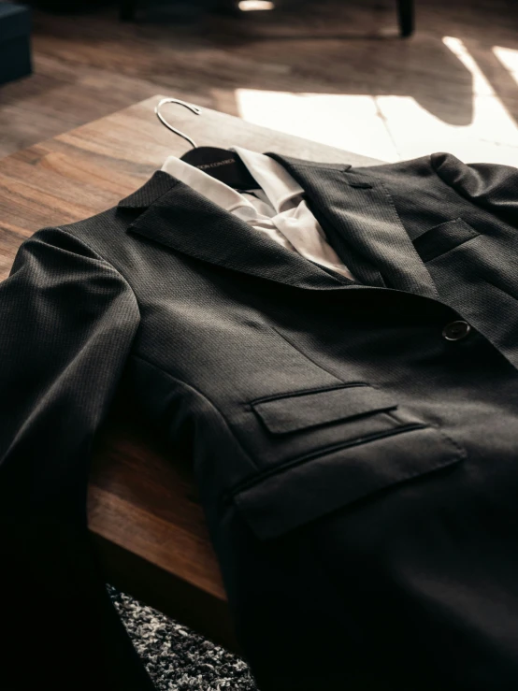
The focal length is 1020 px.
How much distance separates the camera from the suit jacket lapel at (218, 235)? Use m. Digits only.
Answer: 1.013
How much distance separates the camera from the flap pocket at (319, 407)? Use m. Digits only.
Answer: 0.864
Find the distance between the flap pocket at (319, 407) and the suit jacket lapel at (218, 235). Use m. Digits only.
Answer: 0.238
